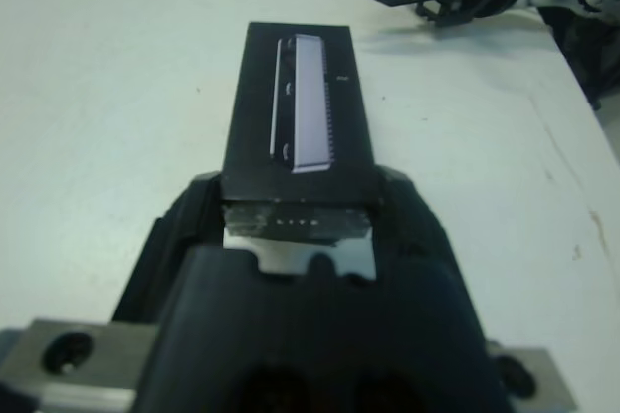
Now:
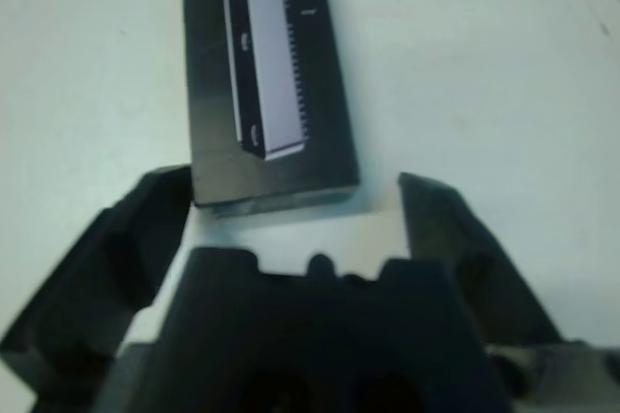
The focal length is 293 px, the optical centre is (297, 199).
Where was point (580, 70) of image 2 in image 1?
[527, 201]
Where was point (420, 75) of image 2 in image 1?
[409, 174]
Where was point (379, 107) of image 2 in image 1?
hidden
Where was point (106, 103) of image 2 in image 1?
[168, 129]
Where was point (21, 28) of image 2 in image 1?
[116, 57]
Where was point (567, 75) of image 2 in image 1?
[517, 202]
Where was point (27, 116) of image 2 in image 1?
[97, 120]
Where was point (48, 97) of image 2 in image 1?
[121, 111]
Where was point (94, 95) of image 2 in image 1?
[159, 121]
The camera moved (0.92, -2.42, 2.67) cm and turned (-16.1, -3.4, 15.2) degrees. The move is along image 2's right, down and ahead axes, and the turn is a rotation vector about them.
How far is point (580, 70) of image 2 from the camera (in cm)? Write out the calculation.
Same point in image 1: (527, 201)
Lens distortion: too large to triangulate
Depth by eye ≈ 12.7 cm
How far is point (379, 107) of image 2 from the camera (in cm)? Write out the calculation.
Same point in image 1: hidden, so can't triangulate
Depth by eye ≈ 13.3 cm
